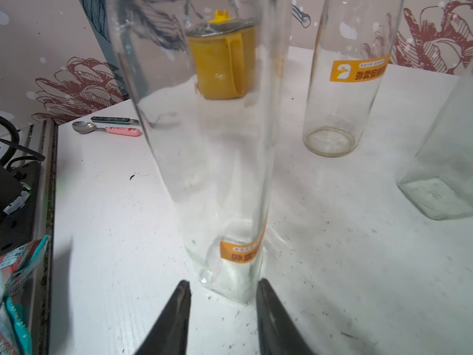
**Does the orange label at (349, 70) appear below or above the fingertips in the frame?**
Above

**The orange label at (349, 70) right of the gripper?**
Yes

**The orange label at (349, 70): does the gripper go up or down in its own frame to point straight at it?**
up

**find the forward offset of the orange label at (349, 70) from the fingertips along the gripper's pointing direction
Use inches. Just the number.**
6.4

